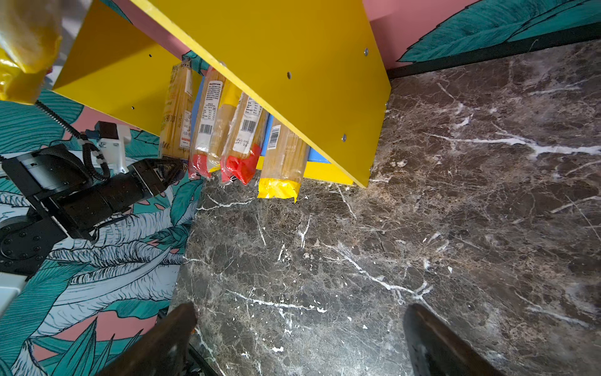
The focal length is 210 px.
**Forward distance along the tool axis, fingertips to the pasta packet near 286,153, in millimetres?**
246mm.

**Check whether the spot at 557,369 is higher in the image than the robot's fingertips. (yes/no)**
No.

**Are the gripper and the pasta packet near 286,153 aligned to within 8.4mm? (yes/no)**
No.

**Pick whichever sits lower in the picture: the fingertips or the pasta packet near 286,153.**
The fingertips.

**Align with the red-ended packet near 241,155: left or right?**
Left.

